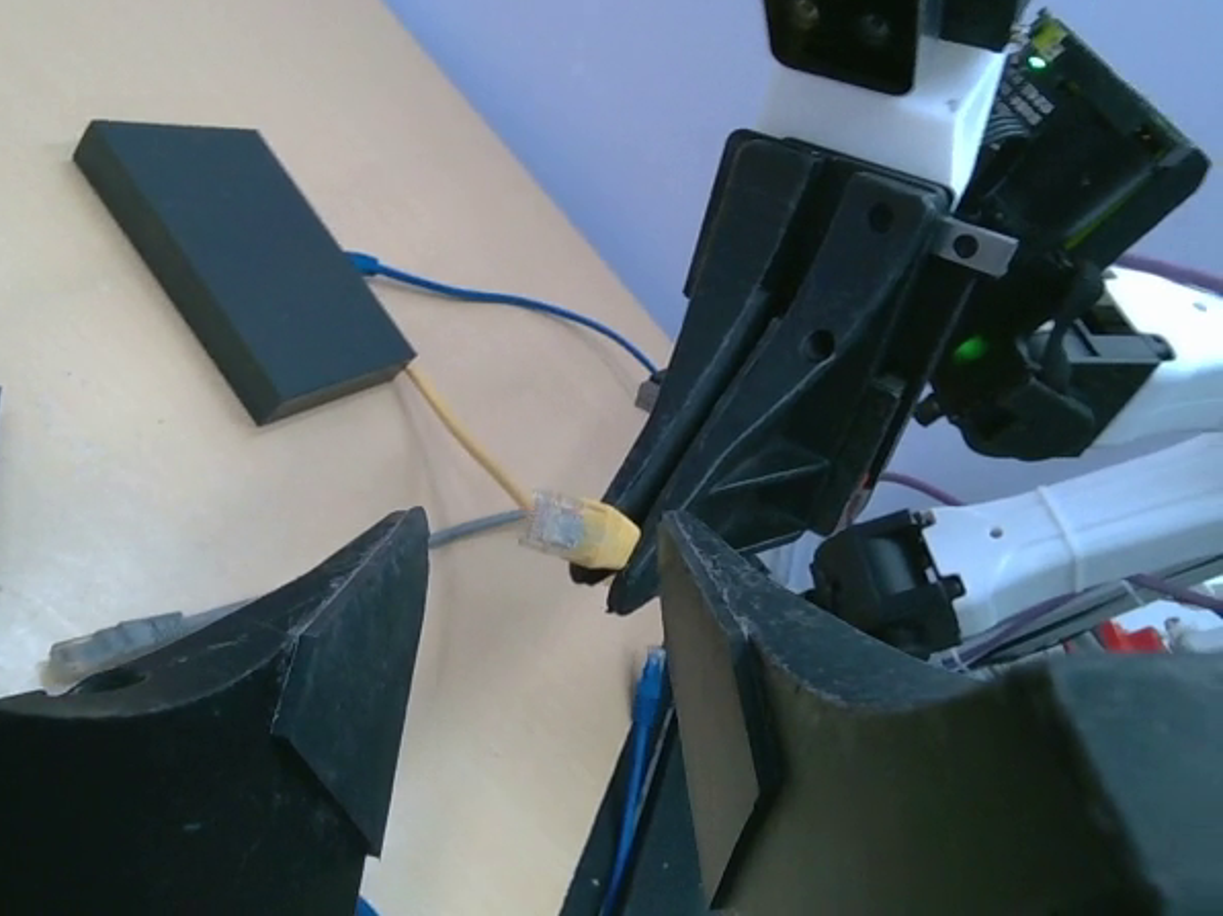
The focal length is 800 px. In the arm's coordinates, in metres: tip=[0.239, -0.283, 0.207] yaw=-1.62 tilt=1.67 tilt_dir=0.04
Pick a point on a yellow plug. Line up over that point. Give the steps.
Yellow plug: pixel (582, 531)
Going straight down, the gripper lands at: (144, 830)
Offset right in the picture ≈ 0.017 m
Offset up in the picture ≈ 0.013 m
Picture right, in the arm's axes = (cos(yaw), sin(yaw)) = (cos(-1.62), sin(-1.62)) = (-0.049, -0.999)
Picture up, in the arm's axes = (-sin(yaw), cos(yaw)) = (0.999, -0.049)
Move = offset right × picture right + offset up × picture up = 0.017 × (-0.049, -0.999) + 0.013 × (0.999, -0.049) = (0.012, -0.018) m
Target = tip + move = (0.239, -0.283) + (0.012, -0.018) = (0.251, -0.301) m
Distance to move = √(0.012² + (-0.018)²) = 0.022 m
Lined up before moving (within 0.02 m)? 0.022 ≥ 0.02, so no
